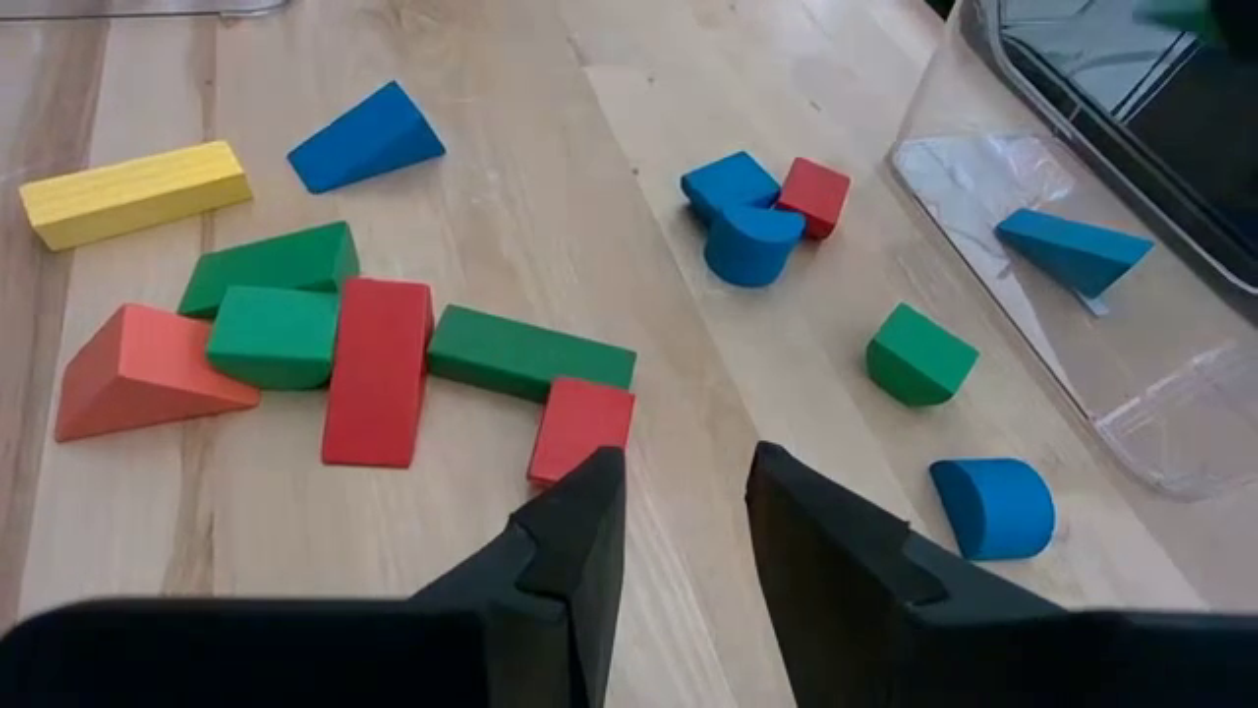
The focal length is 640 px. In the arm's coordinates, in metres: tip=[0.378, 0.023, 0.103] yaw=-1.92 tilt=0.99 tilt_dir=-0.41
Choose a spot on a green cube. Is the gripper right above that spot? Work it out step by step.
Green cube: pixel (918, 362)
Spot straight below the gripper: (632, 628)
Offset right in the image ≈ 0.113 m
Offset up in the image ≈ 0.101 m
Image right, in the arm's axes = (cos(yaw), sin(yaw)) = (cos(-1.92), sin(-1.92)) = (-0.342, -0.940)
Image up, in the arm's axes = (-sin(yaw), cos(yaw)) = (0.940, -0.342)
Move = offset right · image right + offset up · image up = 0.113 · (-0.342, -0.940) + 0.101 · (0.940, -0.342) = (0.056, -0.141) m
Goal = tip + move = (0.378, 0.023) + (0.056, -0.141) = (0.434, -0.118) m
Length of the move = √(0.056² + (-0.141)²) = 0.152 m
Lined up (within 0.02 m)? 0.152 ≥ 0.02, so no
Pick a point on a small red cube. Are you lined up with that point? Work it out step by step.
Small red cube: pixel (814, 189)
Spot straight below the gripper: (632, 628)
Offset right in the image ≈ 0.084 m
Offset up in the image ≈ 0.196 m
Image right, in the arm's axes = (cos(yaw), sin(yaw)) = (cos(-1.92), sin(-1.92)) = (-0.342, -0.940)
Image up, in the arm's axes = (-sin(yaw), cos(yaw)) = (0.940, -0.342)
Move = offset right · image right + offset up · image up = 0.084 · (-0.342, -0.940) + 0.196 · (0.940, -0.342) = (0.156, -0.146) m
Goal = tip + move = (0.378, 0.023) + (0.156, -0.146) = (0.534, -0.123) m
Length of the move = √(0.156² + (-0.146)²) = 0.214 m
Lined up (within 0.02 m)? 0.214 ≥ 0.02, so no
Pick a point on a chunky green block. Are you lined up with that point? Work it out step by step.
Chunky green block: pixel (492, 353)
Spot straight below the gripper: (632, 628)
Offset right in the image ≈ -0.054 m
Offset up in the image ≈ 0.089 m
Image right, in the arm's axes = (cos(yaw), sin(yaw)) = (cos(-1.92), sin(-1.92)) = (-0.342, -0.940)
Image up, in the arm's axes = (-sin(yaw), cos(yaw)) = (0.940, -0.342)
Move = offset right · image right + offset up · image up = -0.054 · (-0.342, -0.940) + 0.089 · (0.940, -0.342) = (0.102, 0.020) m
Goal = tip + move = (0.378, 0.023) + (0.102, 0.020) = (0.480, 0.043) m
Length of the move = √(0.102² + 0.020²) = 0.104 m
Lined up (within 0.02 m)? 0.104 ≥ 0.02, so no
